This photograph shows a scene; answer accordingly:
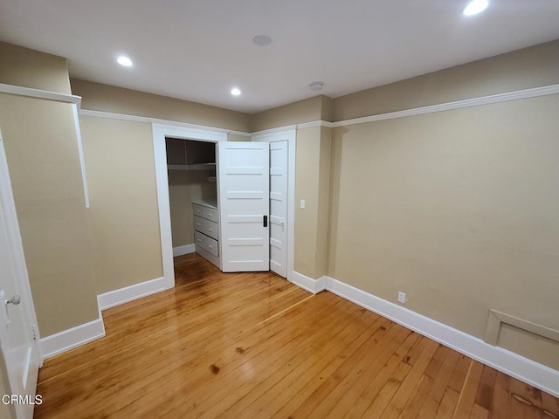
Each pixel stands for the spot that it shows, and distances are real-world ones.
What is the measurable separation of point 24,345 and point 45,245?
2.46 feet

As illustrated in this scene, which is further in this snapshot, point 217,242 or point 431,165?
point 217,242

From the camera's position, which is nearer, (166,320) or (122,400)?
(122,400)

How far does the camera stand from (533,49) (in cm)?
172

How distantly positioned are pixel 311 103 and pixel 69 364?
11.8 ft

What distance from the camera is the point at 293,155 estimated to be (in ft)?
10.6

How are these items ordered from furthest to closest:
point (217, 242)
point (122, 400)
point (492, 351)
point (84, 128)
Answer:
1. point (217, 242)
2. point (84, 128)
3. point (492, 351)
4. point (122, 400)

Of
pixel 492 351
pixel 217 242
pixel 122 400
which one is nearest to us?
pixel 122 400

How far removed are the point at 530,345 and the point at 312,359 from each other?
1.74 meters

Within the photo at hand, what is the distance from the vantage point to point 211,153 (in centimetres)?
503

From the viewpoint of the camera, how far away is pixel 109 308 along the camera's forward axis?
278 cm

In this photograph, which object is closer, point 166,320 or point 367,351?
point 367,351

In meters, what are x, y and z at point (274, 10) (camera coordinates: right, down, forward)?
(-0.03, -1.19, 1.38)

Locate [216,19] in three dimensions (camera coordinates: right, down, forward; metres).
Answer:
(-0.40, -1.21, 1.47)

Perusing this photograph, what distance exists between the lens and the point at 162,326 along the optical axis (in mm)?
2467

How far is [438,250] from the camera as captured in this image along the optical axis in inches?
88.8

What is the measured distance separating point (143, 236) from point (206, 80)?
6.66 ft

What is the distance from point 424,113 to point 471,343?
218 centimetres

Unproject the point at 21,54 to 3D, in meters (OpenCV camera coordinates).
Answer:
(-2.01, -1.21, 1.80)

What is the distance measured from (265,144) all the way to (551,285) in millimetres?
3264

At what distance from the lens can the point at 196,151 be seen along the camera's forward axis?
15.7 ft

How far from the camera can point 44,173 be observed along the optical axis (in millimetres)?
1911

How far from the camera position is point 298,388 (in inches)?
69.8
